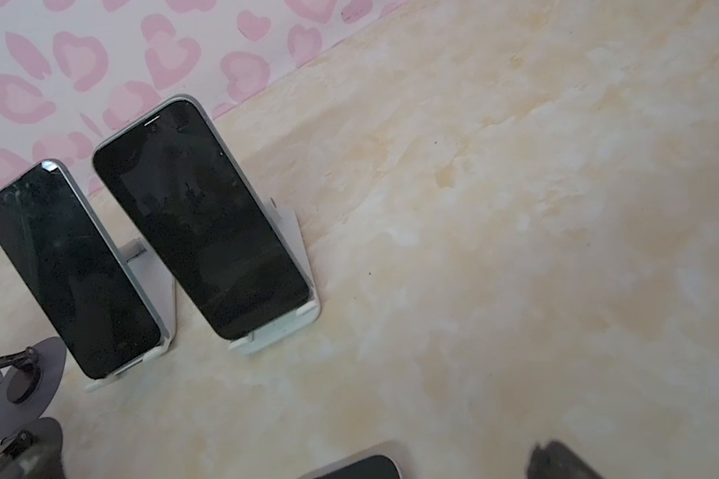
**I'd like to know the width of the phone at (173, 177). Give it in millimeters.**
~70 millimeters

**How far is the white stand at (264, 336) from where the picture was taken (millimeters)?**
~323 millimeters

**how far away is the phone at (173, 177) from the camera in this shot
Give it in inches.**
~11.1 inches

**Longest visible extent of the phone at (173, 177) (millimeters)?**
~144 millimeters

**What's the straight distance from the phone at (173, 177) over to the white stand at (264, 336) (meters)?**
~0.117 meters

